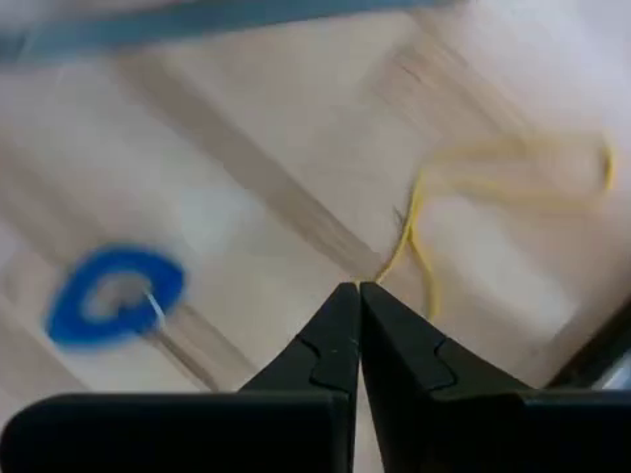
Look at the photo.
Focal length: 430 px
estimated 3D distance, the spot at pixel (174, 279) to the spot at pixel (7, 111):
10.9 centimetres
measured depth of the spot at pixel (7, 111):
19.8 centimetres
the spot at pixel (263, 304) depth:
20.3 centimetres
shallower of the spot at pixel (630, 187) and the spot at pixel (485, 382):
the spot at pixel (485, 382)
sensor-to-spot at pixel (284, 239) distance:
20.1 centimetres
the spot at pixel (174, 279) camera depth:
19.9 centimetres
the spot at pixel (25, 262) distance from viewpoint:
20.3 centimetres
